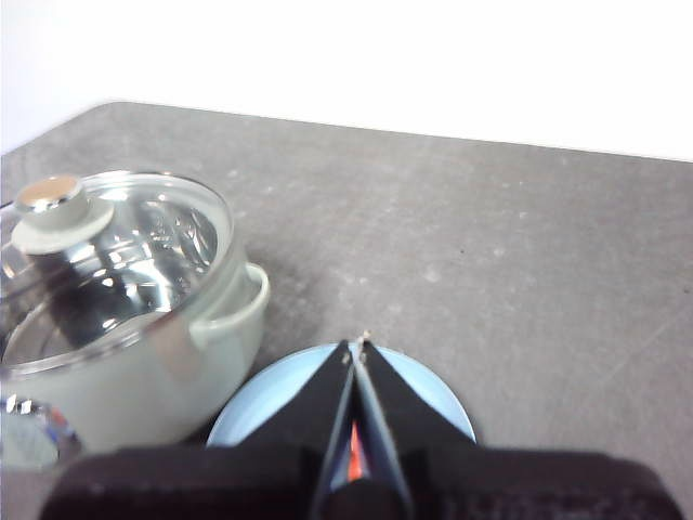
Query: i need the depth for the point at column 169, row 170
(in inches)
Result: 29.5 in
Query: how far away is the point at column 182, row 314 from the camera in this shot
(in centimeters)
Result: 32.4 cm
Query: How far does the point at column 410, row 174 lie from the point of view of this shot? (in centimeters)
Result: 69.9 cm
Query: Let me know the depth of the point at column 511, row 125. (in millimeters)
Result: 747 mm
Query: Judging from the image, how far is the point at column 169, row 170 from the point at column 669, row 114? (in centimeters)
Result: 71.6 cm
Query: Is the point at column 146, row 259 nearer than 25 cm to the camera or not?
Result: no
